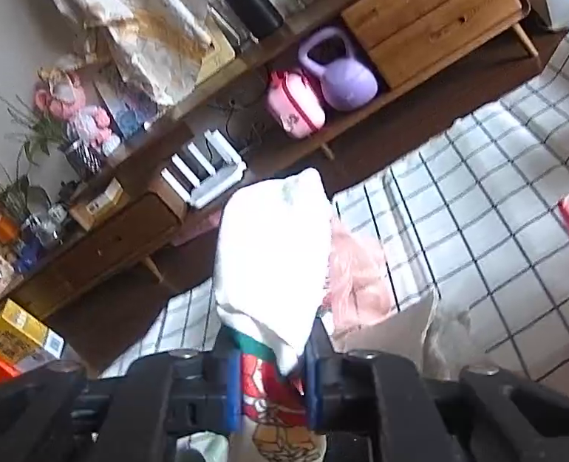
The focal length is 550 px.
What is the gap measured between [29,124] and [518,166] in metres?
2.02

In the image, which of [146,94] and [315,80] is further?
[146,94]

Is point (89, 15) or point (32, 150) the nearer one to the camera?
point (89, 15)

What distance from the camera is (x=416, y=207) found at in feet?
1.74

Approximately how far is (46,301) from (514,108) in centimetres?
205.2

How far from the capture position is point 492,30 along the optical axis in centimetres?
147.6

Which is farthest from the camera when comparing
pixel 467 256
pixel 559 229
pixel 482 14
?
pixel 482 14

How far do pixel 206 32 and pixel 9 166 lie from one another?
1.08 m

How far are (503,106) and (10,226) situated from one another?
7.224ft

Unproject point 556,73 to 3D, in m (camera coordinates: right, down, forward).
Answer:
(0.293, -0.166, 0.525)

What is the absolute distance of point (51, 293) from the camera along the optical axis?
2.10 m

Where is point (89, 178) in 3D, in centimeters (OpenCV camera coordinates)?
(-71.0, -18.8, 192.2)

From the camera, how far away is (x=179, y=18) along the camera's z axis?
168.1cm

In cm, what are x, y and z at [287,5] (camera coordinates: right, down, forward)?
(1.1, -77.4, 178.6)

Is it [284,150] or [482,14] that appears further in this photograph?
[284,150]

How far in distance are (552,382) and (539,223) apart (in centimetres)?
14.6

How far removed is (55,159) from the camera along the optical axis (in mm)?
2085

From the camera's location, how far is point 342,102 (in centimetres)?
163.8

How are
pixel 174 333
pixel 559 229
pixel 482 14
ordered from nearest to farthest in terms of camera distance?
pixel 559 229 < pixel 174 333 < pixel 482 14

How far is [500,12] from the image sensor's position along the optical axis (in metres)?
1.44

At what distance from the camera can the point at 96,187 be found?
1895 mm

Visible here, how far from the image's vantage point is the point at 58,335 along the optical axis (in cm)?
224.2

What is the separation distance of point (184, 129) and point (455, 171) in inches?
57.80
